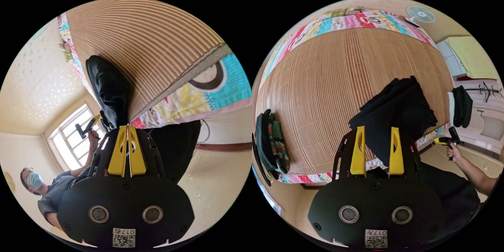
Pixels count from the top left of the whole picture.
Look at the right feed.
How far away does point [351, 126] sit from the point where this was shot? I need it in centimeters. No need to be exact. 34 cm.
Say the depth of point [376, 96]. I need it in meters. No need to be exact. 0.35 m.
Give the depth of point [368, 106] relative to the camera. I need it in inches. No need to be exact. 13 in.
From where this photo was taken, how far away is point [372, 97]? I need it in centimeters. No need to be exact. 35 cm.
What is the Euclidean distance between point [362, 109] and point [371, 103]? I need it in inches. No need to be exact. 2 in.
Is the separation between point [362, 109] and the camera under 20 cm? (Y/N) N.
